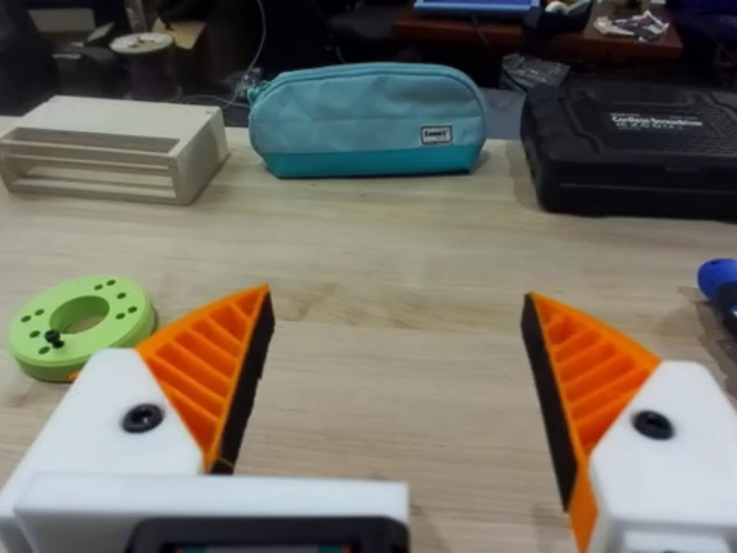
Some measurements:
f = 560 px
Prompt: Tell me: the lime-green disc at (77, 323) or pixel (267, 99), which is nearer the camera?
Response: The lime-green disc at (77, 323).

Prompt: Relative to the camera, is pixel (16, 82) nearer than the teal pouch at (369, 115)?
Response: Nope.

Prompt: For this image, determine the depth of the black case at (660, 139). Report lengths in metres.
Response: 0.496 m.

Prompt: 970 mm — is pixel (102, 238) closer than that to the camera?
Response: Yep.

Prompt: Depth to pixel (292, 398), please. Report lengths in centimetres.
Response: 35.5 cm.

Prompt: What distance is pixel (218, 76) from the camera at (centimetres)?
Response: 316.1 cm.

